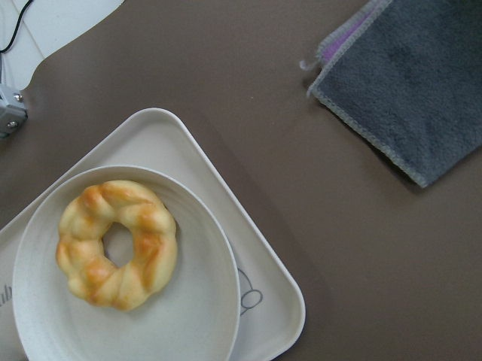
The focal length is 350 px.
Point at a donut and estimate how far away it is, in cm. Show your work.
Position in the image: (124, 202)
Edge pixels: (111, 306), (122, 180)
Size in pixels = √((122 - 111)² + (306 - 180)²) = 126 px
Actual size ≈ 10.6 cm
Distance from the camera = focal length · actual size / size in pixels = 350 · 10.6 / 126 = 29.4 cm
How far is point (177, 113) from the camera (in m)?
0.32
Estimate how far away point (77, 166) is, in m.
0.34
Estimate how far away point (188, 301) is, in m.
0.30
